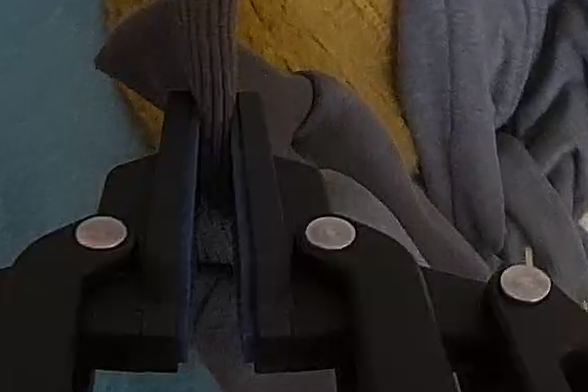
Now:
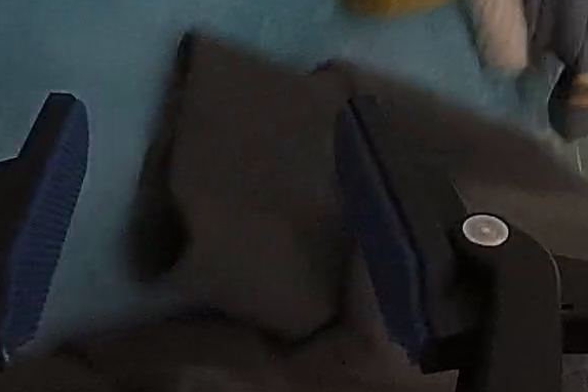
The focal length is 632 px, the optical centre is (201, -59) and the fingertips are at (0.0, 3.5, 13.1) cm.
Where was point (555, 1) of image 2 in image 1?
[467, 205]
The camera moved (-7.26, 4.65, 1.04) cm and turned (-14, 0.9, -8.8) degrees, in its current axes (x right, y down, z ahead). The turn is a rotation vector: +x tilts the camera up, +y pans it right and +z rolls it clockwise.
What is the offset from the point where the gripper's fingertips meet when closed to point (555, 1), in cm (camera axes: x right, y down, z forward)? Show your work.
Same point in image 1: (467, 205)
Lens distortion: too large to triangulate
Depth by eye: about 28.6 cm
Right of the camera: about 18.1 cm
Down from the camera: about 3.1 cm
Offset = (right, down, depth) - fingertips = (18.1, 3.1, 28.6) - (0.0, 3.5, 13.1) = (18.1, -0.4, 15.5) cm
Is that point where the fingertips would close? no
